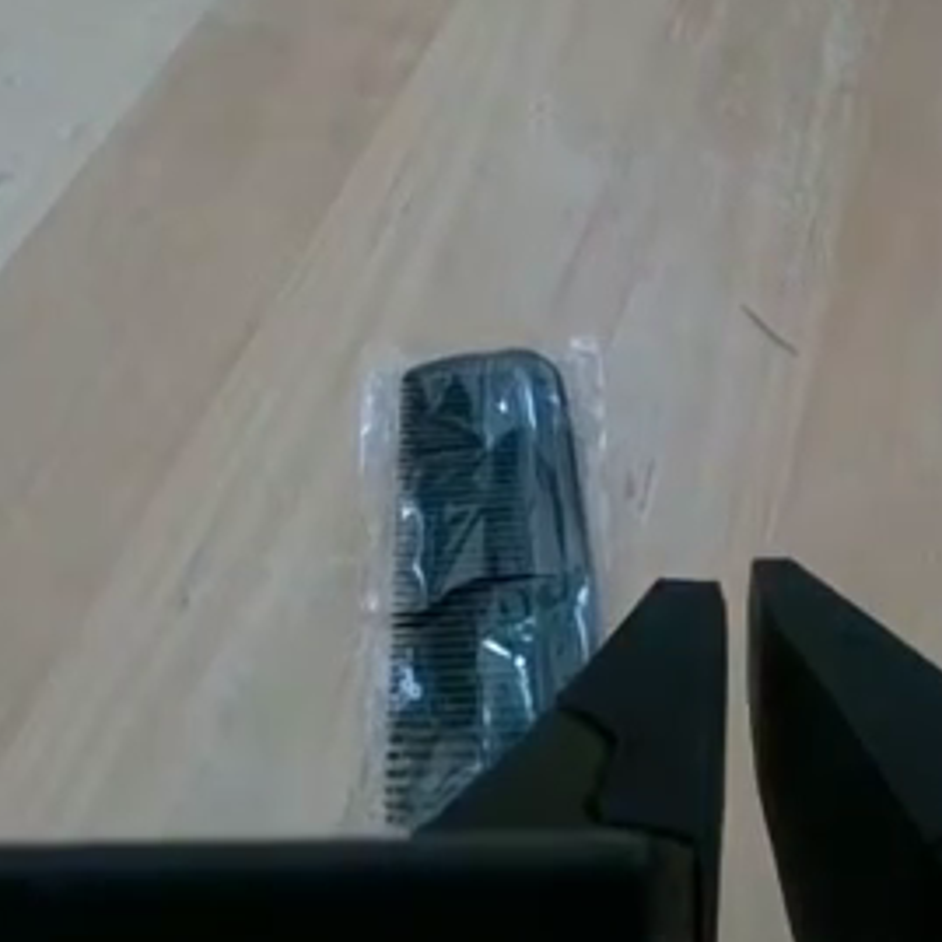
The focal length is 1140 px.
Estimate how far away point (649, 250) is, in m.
0.211
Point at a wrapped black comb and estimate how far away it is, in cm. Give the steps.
Pixel: (488, 548)
Endpoints: (389, 587), (592, 590)
Apparent span = √((592 − 389)² + (590 − 587)²) = 203 px
True span ≈ 3.0 cm
Depth = focal length × true span / apparent span = 1140 × 3.0 / 203 = 16.8 cm
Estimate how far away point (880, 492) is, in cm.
18.5
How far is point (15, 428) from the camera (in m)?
0.180
